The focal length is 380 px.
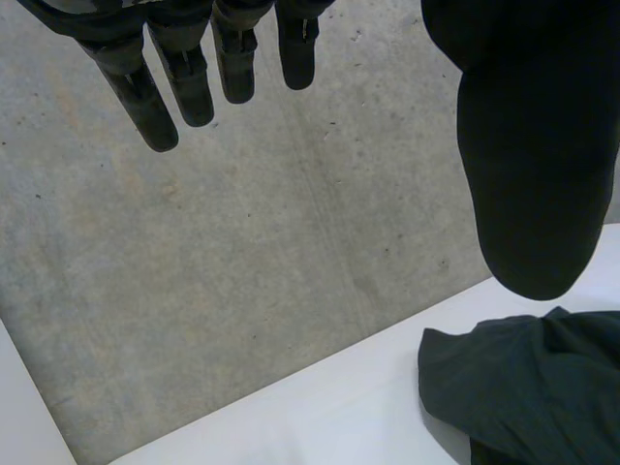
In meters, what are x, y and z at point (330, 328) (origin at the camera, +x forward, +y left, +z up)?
(0.755, -0.039, -0.185)

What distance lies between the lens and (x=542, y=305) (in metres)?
0.666

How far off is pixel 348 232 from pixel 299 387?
0.301 meters

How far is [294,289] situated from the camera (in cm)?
73.1

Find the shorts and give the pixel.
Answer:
(528,388)

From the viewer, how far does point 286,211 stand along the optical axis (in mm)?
716

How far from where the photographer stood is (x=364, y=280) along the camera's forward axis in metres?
0.767

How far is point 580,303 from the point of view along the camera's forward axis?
632 mm

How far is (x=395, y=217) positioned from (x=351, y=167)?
0.139 m

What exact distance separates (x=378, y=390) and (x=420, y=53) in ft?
2.113

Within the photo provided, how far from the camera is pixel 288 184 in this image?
2.339ft

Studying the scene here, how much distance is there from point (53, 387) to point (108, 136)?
435mm

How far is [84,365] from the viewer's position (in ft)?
2.121

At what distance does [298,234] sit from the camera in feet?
2.380

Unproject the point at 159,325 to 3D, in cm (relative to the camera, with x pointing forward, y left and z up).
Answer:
(67.2, 26.9, -15.9)
